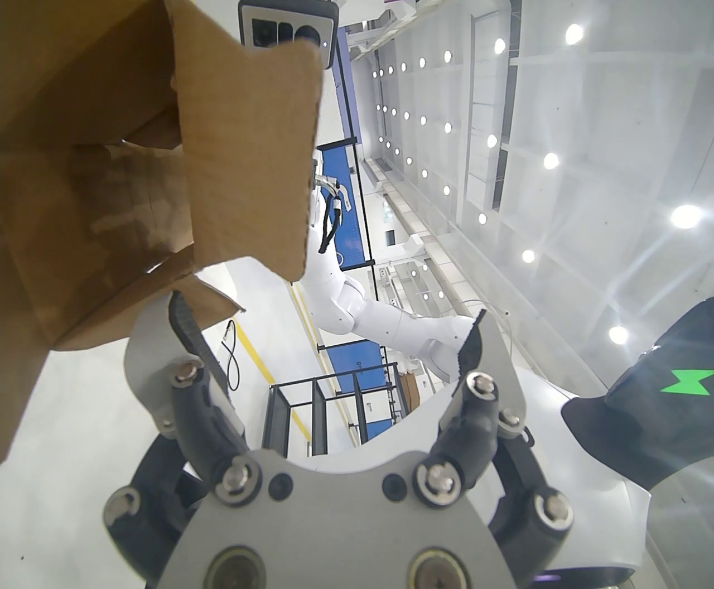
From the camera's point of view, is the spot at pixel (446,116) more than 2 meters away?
Yes.

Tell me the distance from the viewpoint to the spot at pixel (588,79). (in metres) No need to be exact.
2.5 meters.

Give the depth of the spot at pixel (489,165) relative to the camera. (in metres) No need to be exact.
4.3 meters.

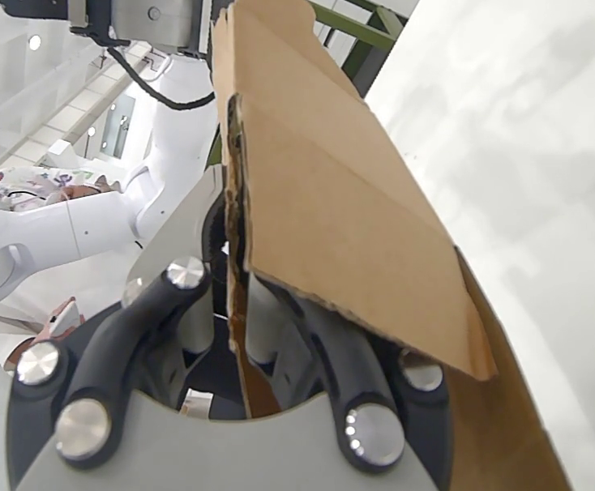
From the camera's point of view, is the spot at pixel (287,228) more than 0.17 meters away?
No.

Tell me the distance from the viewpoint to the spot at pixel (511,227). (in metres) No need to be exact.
0.3 meters.

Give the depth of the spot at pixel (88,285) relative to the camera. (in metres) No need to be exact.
0.8 meters.

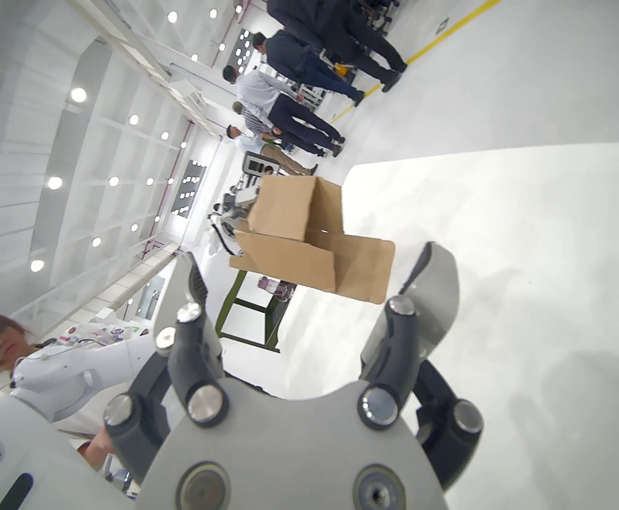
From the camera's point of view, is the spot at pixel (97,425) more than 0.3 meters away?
Yes.

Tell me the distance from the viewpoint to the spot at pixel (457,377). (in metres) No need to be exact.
0.2 meters.

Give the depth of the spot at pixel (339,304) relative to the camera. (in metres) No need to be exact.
0.5 meters.

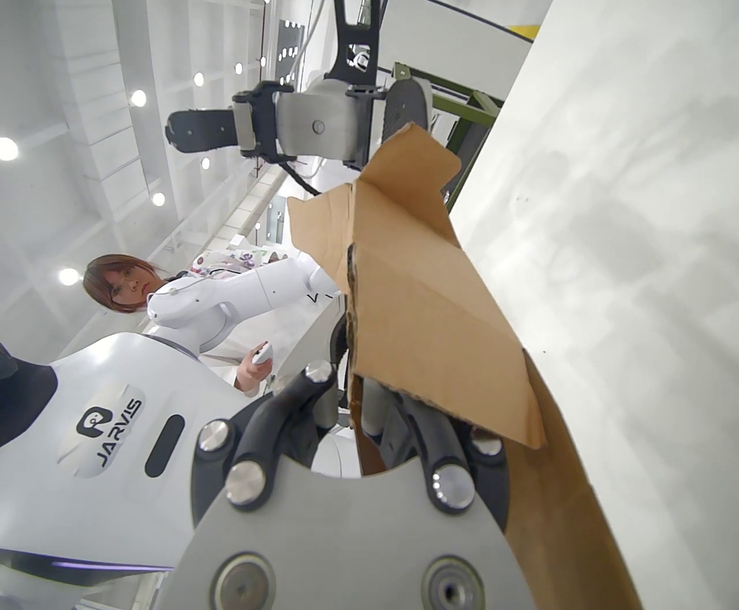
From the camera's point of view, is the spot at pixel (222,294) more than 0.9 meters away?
No.

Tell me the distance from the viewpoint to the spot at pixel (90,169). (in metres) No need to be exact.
3.4 meters.

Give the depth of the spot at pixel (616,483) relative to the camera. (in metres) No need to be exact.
0.2 meters.

